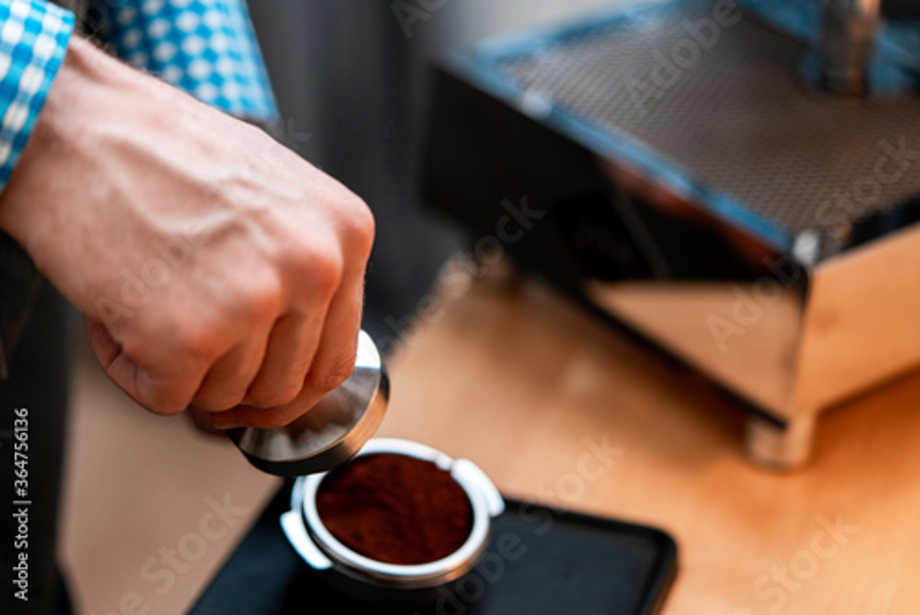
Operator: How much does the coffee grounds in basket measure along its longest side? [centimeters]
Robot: 6.2 centimetres
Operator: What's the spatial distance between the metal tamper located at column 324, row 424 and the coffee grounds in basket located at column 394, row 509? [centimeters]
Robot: 8.3 centimetres
